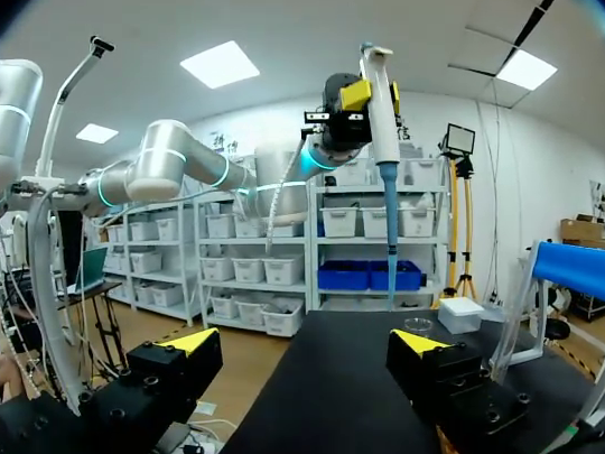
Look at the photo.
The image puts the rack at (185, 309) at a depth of 2.50 m.
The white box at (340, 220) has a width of 0.25 m.
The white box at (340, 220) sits 1.84 m from the camera.
